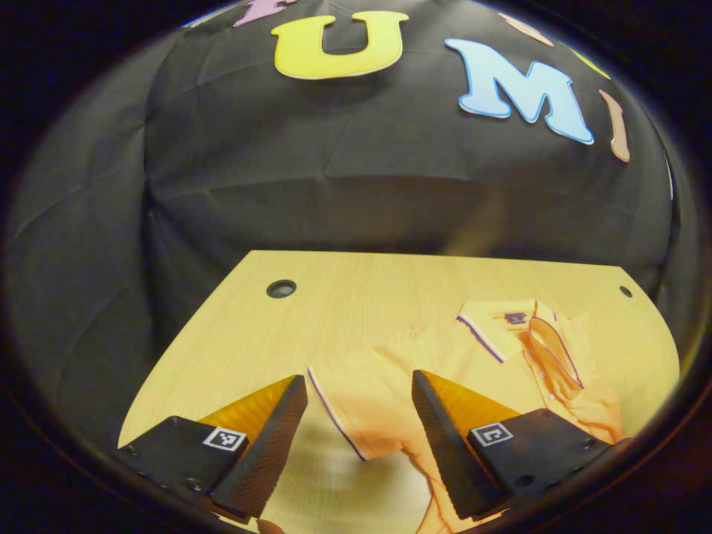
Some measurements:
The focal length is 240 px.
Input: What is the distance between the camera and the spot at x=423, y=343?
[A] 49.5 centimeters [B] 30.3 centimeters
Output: B
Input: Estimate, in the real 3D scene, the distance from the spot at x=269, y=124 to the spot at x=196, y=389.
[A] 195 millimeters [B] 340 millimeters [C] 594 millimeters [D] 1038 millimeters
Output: C
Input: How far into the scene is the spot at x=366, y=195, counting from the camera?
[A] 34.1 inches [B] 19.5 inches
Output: B
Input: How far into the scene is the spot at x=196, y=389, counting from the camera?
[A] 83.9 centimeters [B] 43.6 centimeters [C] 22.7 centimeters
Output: C
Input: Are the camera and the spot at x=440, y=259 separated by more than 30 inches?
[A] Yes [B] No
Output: B
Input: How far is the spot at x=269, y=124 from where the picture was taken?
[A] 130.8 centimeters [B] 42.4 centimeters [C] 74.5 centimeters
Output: B
